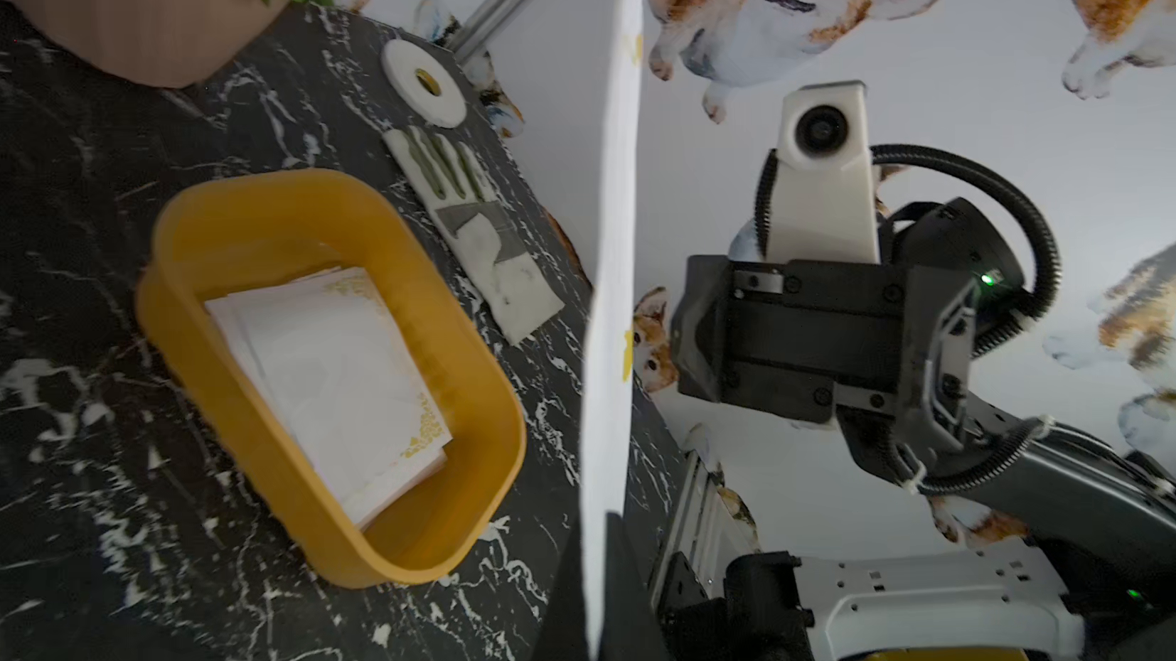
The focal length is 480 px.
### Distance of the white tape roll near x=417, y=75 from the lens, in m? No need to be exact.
The depth of the white tape roll near x=417, y=75 is 0.61 m.

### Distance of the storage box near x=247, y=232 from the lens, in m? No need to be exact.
The depth of the storage box near x=247, y=232 is 0.30 m.

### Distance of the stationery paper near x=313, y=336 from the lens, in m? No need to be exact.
The depth of the stationery paper near x=313, y=336 is 0.31 m.

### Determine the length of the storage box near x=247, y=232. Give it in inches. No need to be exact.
The actual length of the storage box near x=247, y=232 is close to 9 in.

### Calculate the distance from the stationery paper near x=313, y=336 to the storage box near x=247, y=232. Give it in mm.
Between the stationery paper near x=313, y=336 and the storage box near x=247, y=232, the distance is 75 mm.

